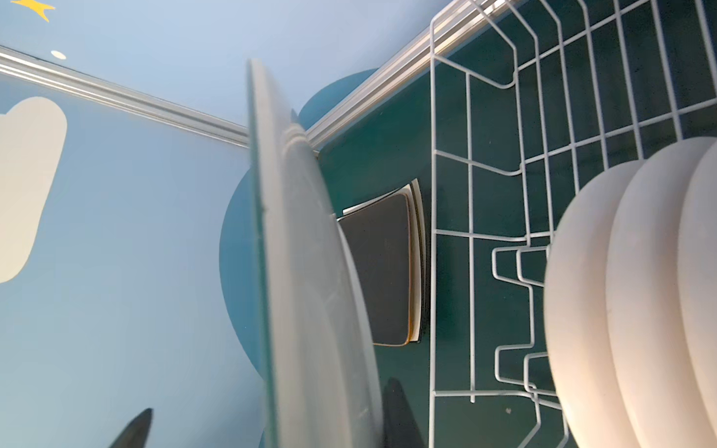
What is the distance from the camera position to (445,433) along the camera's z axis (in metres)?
0.420

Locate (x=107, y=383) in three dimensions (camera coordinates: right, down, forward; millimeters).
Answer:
(-455, 269, 603)

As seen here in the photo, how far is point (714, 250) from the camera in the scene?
0.132m

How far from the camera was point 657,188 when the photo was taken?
0.158 m

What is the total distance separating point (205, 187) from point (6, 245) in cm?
33.5

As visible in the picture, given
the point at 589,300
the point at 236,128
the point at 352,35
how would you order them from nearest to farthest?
the point at 589,300, the point at 352,35, the point at 236,128

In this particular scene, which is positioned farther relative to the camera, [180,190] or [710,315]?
[180,190]

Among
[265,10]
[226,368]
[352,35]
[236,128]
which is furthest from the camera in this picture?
[236,128]

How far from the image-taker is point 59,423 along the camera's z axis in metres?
0.560

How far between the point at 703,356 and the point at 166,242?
2.539ft

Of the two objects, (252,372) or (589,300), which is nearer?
(589,300)

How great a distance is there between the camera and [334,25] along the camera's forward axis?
483 millimetres

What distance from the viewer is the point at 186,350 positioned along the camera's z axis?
68.4 cm

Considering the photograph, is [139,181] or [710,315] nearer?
[710,315]

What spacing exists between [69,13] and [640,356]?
73.4cm

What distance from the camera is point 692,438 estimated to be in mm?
132

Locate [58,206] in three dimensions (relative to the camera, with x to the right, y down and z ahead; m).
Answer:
(-0.550, -0.031, 0.595)

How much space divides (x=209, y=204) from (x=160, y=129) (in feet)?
0.596

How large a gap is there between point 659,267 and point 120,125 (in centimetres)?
83.8

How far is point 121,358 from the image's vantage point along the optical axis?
620 mm

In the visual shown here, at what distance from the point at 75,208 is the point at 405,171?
613 millimetres

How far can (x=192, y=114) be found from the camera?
725 millimetres

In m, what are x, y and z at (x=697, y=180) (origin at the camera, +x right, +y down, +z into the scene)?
(0.149, -0.018, 0.146)
